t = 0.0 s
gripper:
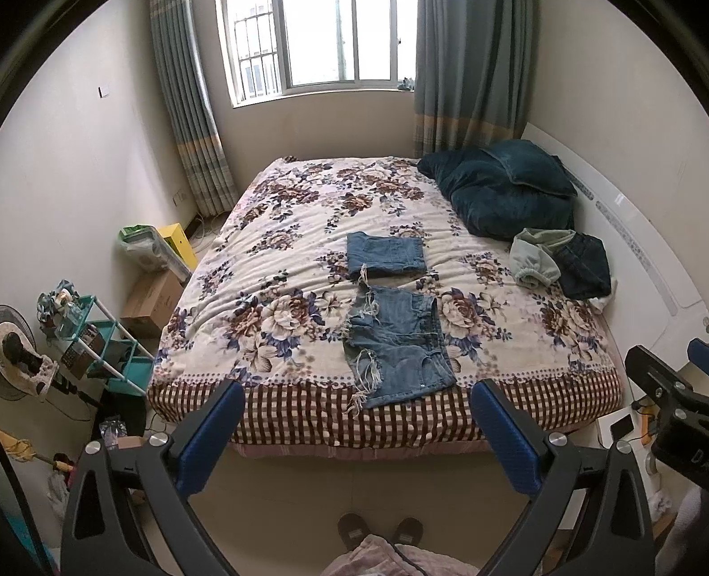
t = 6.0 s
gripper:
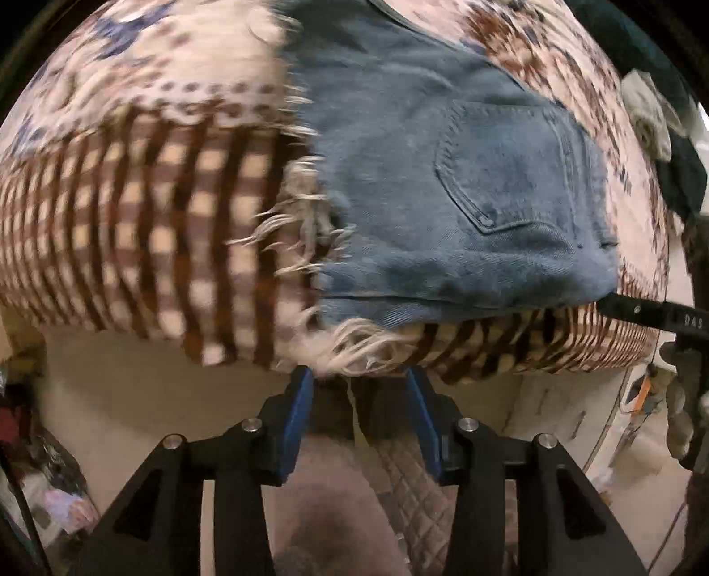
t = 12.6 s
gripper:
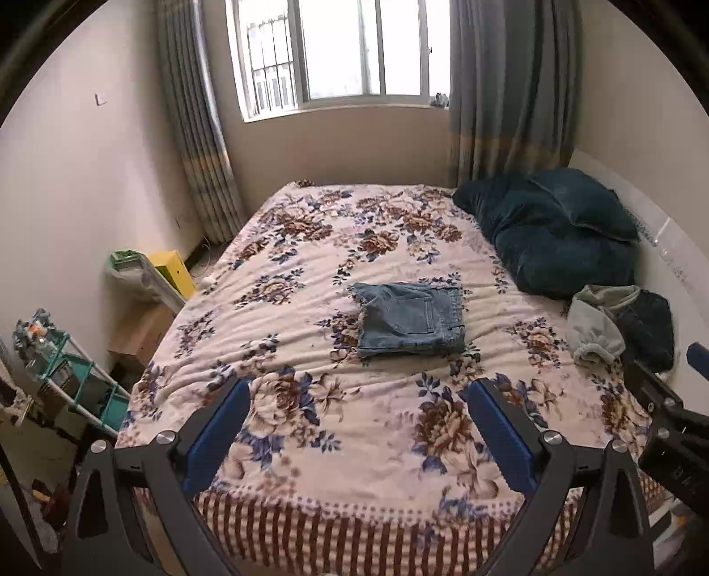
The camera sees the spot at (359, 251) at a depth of 110.2 cm.
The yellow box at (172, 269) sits 147.7 cm from the camera.
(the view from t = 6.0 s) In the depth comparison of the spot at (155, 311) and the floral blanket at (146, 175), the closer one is the floral blanket at (146, 175).
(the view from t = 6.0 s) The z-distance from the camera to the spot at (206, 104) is 13.1 cm.
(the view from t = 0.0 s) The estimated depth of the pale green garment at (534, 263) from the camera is 96.8 cm.
